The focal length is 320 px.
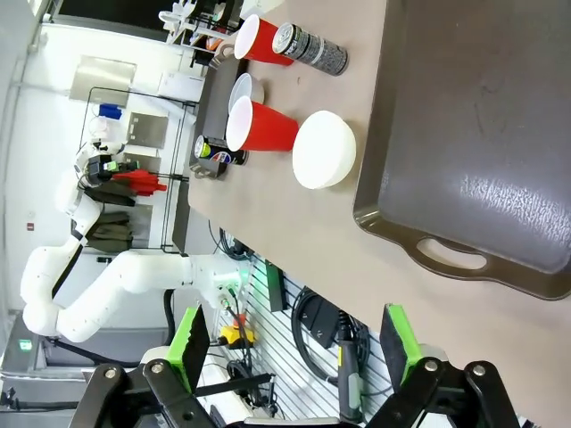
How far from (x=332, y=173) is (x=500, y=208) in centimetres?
21.9

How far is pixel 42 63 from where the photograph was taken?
9.926 ft

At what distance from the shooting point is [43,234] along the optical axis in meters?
3.580

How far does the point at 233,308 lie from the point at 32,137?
13.687 ft

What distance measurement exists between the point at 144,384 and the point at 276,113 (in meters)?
0.507

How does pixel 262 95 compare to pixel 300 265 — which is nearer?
pixel 300 265

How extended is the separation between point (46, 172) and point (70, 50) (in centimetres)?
167.7

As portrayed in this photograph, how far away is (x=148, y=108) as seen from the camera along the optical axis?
3899mm

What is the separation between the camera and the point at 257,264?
95.9cm

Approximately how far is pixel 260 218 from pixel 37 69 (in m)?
4.505

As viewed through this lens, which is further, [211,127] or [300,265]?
[211,127]

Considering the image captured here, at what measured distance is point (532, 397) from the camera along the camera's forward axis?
21.5cm

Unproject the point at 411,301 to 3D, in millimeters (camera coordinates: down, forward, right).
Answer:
(95, 357, 144)

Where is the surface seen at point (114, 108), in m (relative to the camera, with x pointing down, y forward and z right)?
(-1.494, 3.681, -2.318)

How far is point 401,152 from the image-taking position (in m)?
0.381

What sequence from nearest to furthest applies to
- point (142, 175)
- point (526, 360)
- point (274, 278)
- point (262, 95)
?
point (526, 360)
point (262, 95)
point (274, 278)
point (142, 175)

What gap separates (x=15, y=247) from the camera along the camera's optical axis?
11.147 feet

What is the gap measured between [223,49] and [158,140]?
357.6cm

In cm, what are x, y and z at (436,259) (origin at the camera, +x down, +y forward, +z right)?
(4.2, 32.5, 15.9)

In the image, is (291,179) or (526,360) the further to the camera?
(291,179)

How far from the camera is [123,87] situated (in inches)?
144.19

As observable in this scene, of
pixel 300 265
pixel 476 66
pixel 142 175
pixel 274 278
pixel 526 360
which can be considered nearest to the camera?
pixel 526 360

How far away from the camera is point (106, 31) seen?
3333mm
